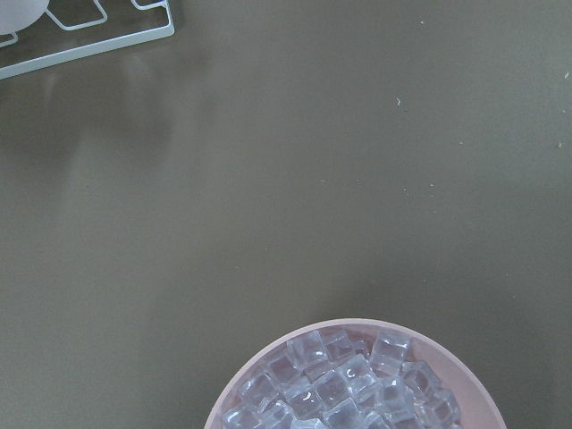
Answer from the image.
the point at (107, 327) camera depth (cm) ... 36.2
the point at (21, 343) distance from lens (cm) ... 36.0
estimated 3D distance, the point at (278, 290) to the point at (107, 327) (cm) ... 15.2
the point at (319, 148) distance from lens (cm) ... 38.6
